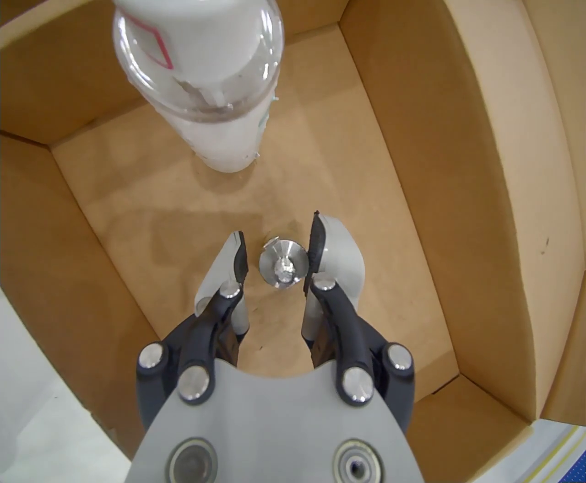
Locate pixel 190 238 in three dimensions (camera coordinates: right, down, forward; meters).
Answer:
(-0.062, 0.004, 0.141)

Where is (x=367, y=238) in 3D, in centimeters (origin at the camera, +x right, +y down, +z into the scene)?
(6.0, 0.4, 16.0)

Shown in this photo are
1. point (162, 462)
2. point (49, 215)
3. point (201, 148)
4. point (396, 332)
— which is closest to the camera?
point (162, 462)

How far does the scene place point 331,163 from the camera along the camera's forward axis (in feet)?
0.488

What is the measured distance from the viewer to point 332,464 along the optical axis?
4.3cm

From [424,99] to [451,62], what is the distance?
0.021 m

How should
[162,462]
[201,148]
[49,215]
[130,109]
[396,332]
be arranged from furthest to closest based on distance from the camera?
[396,332] > [130,109] > [49,215] > [201,148] > [162,462]

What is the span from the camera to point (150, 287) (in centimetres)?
14.1

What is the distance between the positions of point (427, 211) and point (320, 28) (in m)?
0.142

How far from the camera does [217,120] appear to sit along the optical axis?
0.188ft

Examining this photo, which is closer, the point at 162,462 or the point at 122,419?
the point at 162,462

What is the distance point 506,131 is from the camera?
0.327 feet

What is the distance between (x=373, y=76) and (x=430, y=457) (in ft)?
0.895

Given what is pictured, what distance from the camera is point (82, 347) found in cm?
9.3

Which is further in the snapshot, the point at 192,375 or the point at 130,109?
the point at 130,109

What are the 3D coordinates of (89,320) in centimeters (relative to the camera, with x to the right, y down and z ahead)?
(-9.7, 4.4, 10.3)

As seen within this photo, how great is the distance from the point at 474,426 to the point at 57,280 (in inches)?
11.39

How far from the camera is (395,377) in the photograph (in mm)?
62

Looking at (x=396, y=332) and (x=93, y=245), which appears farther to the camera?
(x=396, y=332)

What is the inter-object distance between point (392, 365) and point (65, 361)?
12.4cm

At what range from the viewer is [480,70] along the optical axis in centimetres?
9.1

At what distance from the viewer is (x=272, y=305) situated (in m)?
0.153

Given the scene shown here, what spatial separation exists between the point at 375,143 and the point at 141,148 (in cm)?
15.3
